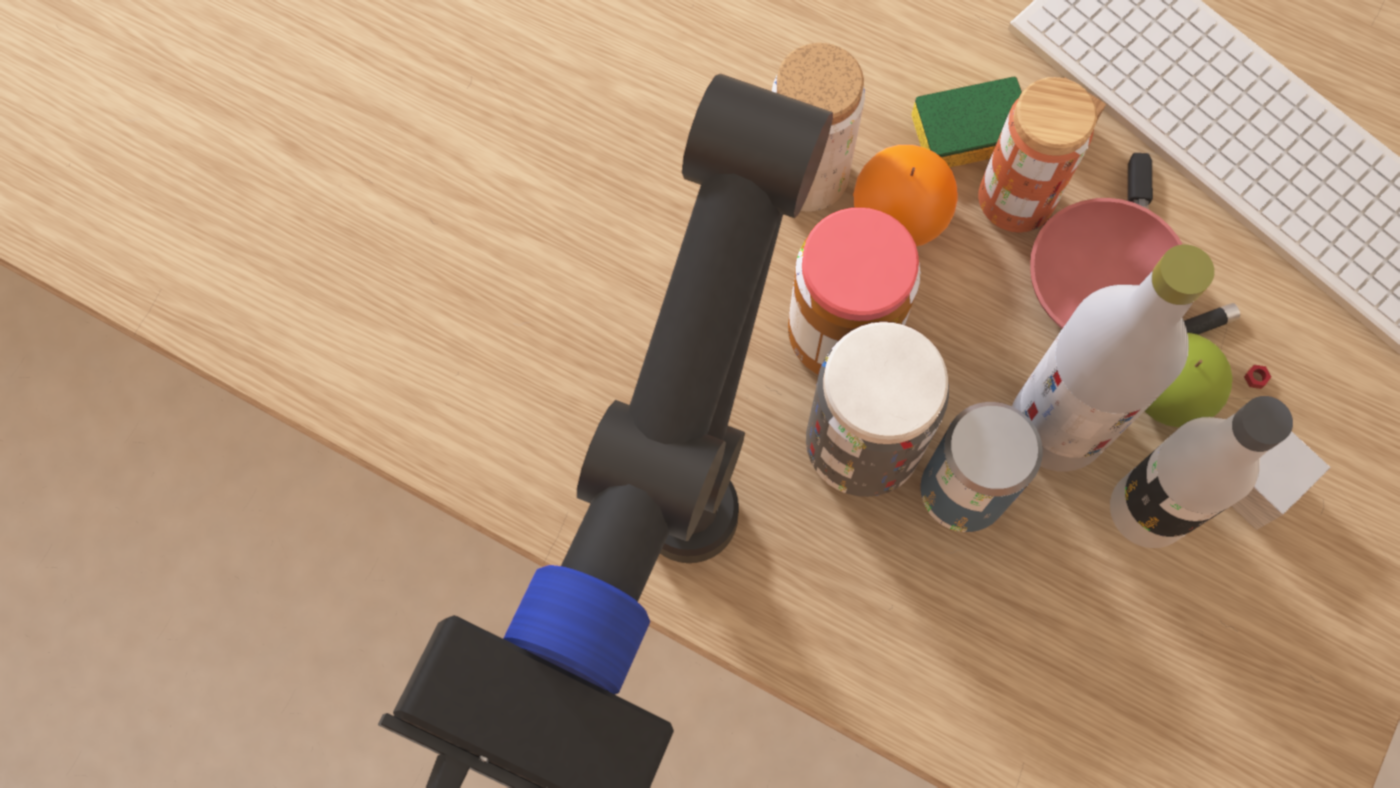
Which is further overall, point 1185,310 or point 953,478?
point 953,478

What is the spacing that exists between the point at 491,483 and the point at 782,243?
0.981ft

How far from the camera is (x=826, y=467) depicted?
3.297 feet

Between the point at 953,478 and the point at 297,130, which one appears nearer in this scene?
the point at 953,478

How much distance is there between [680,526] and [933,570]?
1.263 ft

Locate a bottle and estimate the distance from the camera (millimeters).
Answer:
(1197,473), 880 millimeters

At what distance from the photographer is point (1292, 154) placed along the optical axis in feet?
3.625

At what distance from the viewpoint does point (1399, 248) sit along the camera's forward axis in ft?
3.550

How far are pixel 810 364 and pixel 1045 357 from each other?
0.185 meters

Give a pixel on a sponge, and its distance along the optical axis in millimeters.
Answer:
(965, 119), 1104 millimeters

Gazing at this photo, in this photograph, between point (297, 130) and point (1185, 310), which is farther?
point (297, 130)

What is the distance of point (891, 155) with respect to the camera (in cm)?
105.2

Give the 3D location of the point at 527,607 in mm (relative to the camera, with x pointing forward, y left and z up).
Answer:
(661, 83, -103)

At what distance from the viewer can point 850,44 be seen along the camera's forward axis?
3.804 feet

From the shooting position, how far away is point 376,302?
1092 mm

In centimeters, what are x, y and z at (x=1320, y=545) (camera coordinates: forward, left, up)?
(102.4, -46.2, -11.3)

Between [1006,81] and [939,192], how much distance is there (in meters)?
0.141

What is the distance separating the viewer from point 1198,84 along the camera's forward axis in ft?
3.691

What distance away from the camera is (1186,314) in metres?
1.082
